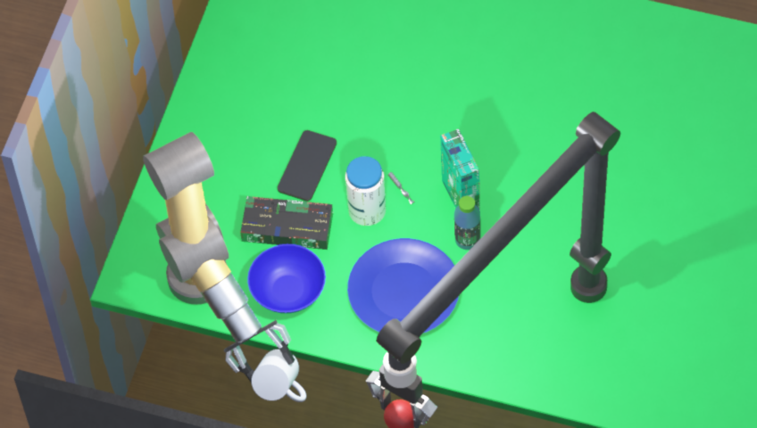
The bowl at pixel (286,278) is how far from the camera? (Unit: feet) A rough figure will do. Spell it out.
Eighteen feet.
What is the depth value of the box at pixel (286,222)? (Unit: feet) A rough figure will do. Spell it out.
Eighteen feet.
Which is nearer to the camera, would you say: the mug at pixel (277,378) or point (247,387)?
The mug at pixel (277,378).
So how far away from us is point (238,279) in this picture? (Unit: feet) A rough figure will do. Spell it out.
Eighteen feet.
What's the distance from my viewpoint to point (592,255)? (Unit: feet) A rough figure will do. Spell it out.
Seventeen feet.
